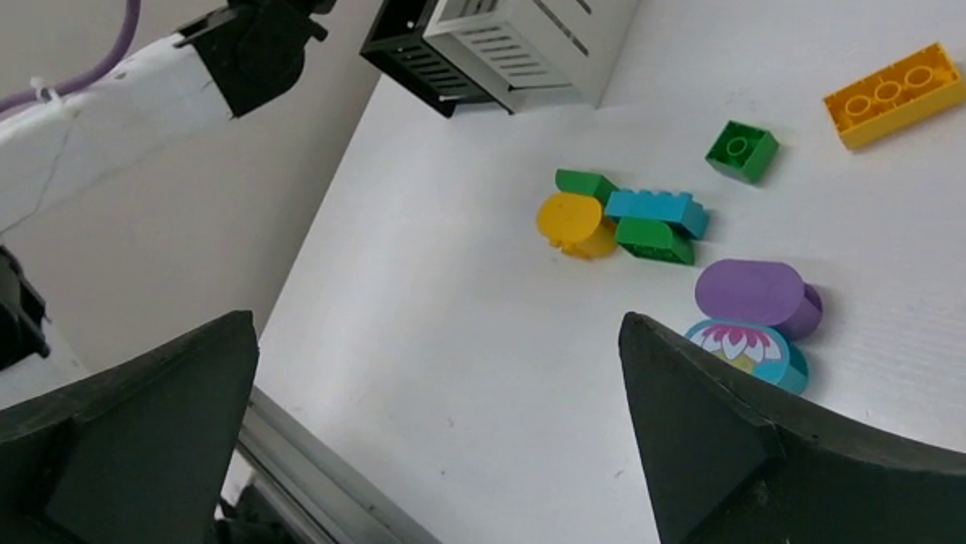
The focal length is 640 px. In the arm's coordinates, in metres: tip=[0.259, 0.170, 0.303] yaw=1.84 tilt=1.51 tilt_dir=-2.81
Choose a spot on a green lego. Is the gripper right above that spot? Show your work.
Green lego: pixel (744, 151)
Spot straight below the gripper: (842, 522)
Offset right in the image ~ 0.019 m, ignoring height (the point only appears left of the landing spot because of the viewpoint)
Offset up in the image ~ 0.222 m
Image right, in the arm's axes = (cos(yaw), sin(yaw)) = (cos(1.84), sin(1.84)) = (-0.266, 0.964)
Image up, in the arm's axes = (-sin(yaw), cos(yaw)) = (-0.964, -0.266)
Move = offset right * image right + offset up * image up = 0.019 * (-0.266, 0.964) + 0.222 * (-0.964, -0.266) = (-0.219, -0.041) m
New position = tip + move = (0.259, 0.170) + (-0.219, -0.041) = (0.040, 0.129) m
Length of the move = sqrt((-0.219)**2 + (-0.041)**2) = 0.223 m
Lined up (within 0.02 m)? 0.223 >= 0.02, so no
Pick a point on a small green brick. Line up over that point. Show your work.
Small green brick: pixel (570, 181)
Spot straight below the gripper: (842, 522)
Offset right in the image ~ -0.107 m
Offset up in the image ~ 0.262 m
Image right, in the arm's axes = (cos(yaw), sin(yaw)) = (cos(1.84), sin(1.84)) = (-0.266, 0.964)
Image up, in the arm's axes = (-sin(yaw), cos(yaw)) = (-0.964, -0.266)
Move = offset right * image right + offset up * image up = -0.107 * (-0.266, 0.964) + 0.262 * (-0.964, -0.266) = (-0.224, -0.173) m
New position = tip + move = (0.259, 0.170) + (-0.224, -0.173) = (0.035, -0.003) m
Length of the move = sqrt((-0.224)**2 + (-0.173)**2) = 0.283 m
Already lined up (within 0.02 m)? 0.283 >= 0.02, so no
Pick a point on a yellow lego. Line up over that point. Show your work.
Yellow lego: pixel (918, 86)
Spot straight below the gripper: (842, 522)
Offset right in the image ~ 0.115 m
Offset up in the image ~ 0.208 m
Image right, in the arm's axes = (cos(yaw), sin(yaw)) = (cos(1.84), sin(1.84)) = (-0.266, 0.964)
Image up, in the arm's axes = (-sin(yaw), cos(yaw)) = (-0.964, -0.266)
Move = offset right * image right + offset up * image up = 0.115 * (-0.266, 0.964) + 0.208 * (-0.964, -0.266) = (-0.231, 0.056) m
New position = tip + move = (0.259, 0.170) + (-0.231, 0.056) = (0.028, 0.226) m
Length of the move = sqrt((-0.231)**2 + 0.056**2) = 0.238 m
Already lined up (within 0.02 m)? 0.238 >= 0.02, so no
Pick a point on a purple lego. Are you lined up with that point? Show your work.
Purple lego: pixel (755, 291)
Spot straight below the gripper: (842, 522)
Offset right in the image ~ 0.002 m
Offset up in the image ~ 0.119 m
Image right, in the arm's axes = (cos(yaw), sin(yaw)) = (cos(1.84), sin(1.84)) = (-0.266, 0.964)
Image up, in the arm's axes = (-sin(yaw), cos(yaw)) = (-0.964, -0.266)
Move = offset right * image right + offset up * image up = 0.002 * (-0.266, 0.964) + 0.119 * (-0.964, -0.266) = (-0.115, -0.030) m
New position = tip + move = (0.259, 0.170) + (-0.115, -0.030) = (0.144, 0.140) m
Length of the move = sqrt((-0.115)**2 + (-0.030)**2) = 0.119 m
Lined up (within 0.02 m)? 0.119 >= 0.02, so no
